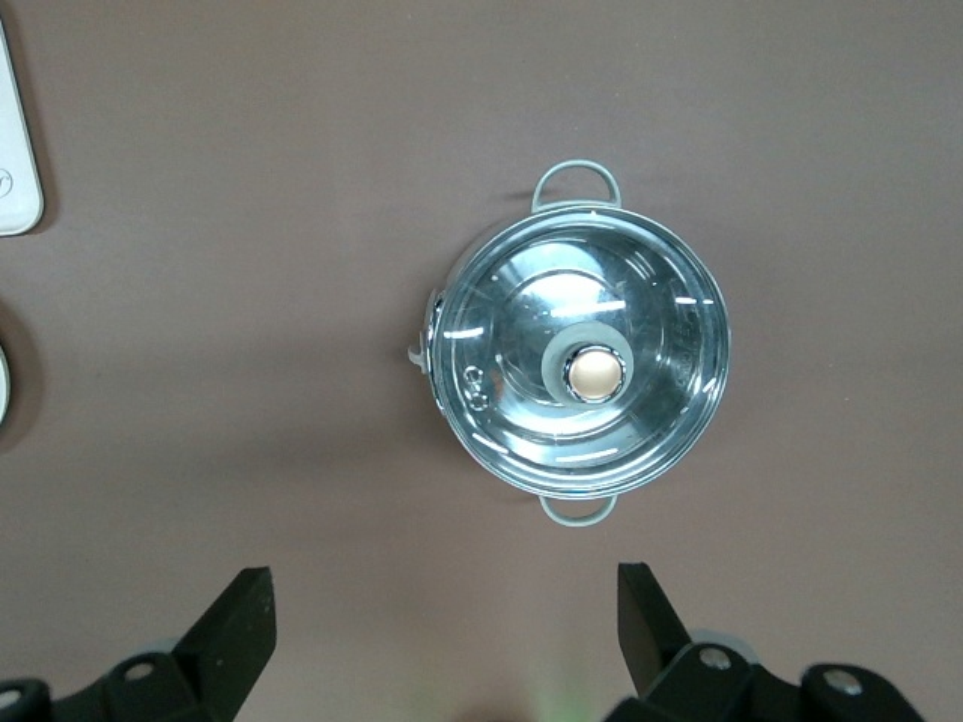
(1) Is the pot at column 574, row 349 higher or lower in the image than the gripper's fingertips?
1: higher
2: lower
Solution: 1
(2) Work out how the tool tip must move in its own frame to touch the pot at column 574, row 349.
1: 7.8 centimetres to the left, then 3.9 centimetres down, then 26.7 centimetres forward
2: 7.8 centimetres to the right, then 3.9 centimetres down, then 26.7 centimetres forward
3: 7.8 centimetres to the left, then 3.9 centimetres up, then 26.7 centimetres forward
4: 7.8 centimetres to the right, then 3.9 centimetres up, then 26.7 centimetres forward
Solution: 4
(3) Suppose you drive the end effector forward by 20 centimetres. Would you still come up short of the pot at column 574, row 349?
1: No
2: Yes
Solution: 2
